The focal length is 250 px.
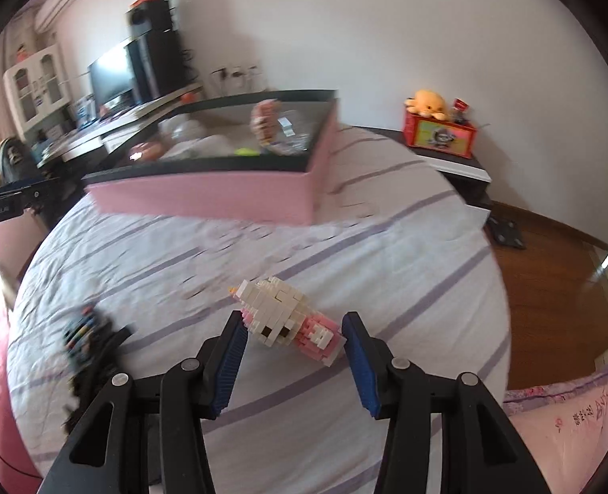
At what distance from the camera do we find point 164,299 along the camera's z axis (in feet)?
0.494

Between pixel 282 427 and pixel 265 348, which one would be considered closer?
pixel 282 427

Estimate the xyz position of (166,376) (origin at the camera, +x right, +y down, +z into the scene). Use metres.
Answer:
(-0.045, 0.042, 0.063)

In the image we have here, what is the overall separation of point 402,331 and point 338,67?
1.257 metres

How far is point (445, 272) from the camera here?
5.89 inches

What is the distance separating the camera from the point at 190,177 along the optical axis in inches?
7.07

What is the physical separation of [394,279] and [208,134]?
364 mm

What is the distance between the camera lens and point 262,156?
159 millimetres

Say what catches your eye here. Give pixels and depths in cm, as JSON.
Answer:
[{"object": "red box", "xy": [440, 137], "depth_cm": 91.3}, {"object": "yellow plush octopus", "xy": [428, 102], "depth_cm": 83.1}]

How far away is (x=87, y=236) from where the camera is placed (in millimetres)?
210

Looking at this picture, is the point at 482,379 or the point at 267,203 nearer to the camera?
the point at 482,379

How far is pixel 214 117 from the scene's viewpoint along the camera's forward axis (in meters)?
0.364

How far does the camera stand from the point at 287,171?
163mm

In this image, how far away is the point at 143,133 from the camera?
29.1cm

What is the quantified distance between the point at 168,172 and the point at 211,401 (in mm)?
186

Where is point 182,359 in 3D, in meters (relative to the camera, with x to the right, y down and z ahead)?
(-0.071, 0.065, 0.120)

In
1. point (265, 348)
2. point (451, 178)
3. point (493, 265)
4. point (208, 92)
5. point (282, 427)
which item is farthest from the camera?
point (208, 92)

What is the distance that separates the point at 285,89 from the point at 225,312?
1292 mm
